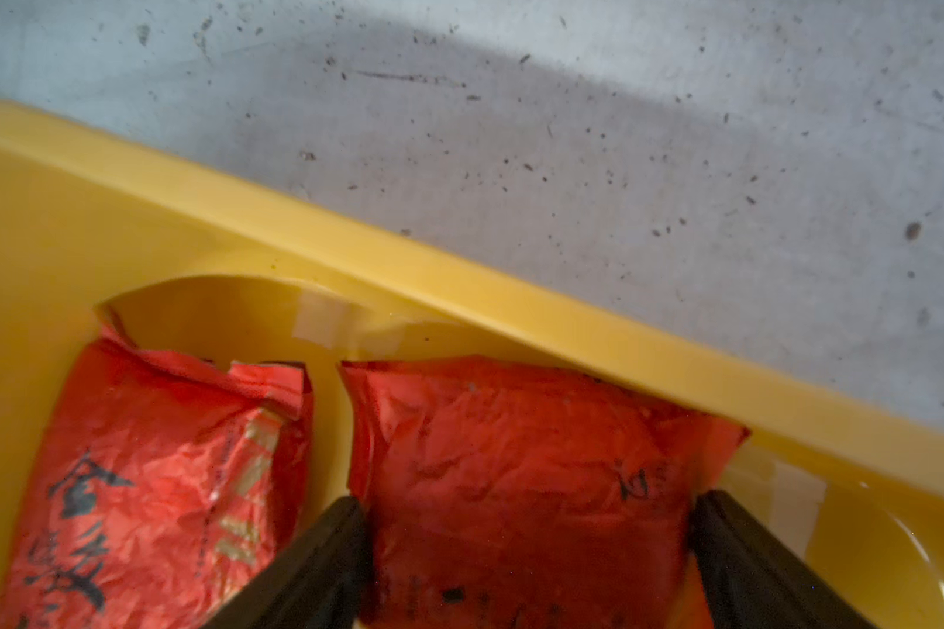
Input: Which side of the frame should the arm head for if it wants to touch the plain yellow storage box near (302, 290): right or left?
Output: left
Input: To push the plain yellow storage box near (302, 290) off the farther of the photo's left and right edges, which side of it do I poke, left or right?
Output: left
